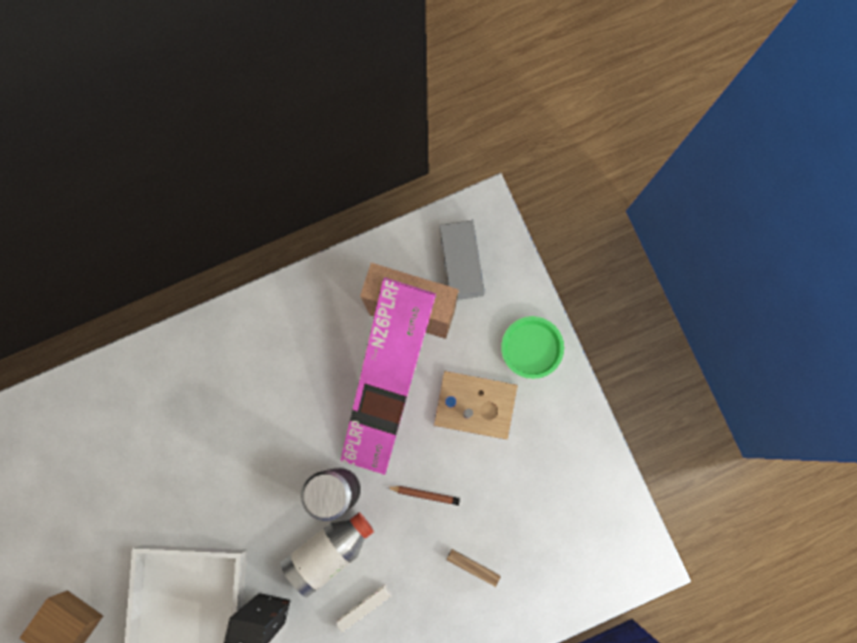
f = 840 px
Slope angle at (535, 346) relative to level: 0°
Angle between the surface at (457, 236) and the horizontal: 0°
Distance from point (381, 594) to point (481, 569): 12 cm
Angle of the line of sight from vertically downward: 8°
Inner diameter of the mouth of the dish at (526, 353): 7 cm
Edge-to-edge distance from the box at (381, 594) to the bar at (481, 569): 8 cm
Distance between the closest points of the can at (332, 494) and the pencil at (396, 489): 3 cm
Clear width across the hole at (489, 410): 2 cm
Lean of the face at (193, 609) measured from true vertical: 90°
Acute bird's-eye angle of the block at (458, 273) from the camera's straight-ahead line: 6°
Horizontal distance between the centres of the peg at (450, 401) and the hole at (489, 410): 5 cm
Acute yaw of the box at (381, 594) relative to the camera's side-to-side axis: 36°
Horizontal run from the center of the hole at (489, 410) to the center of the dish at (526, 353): 9 cm
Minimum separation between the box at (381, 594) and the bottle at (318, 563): 4 cm
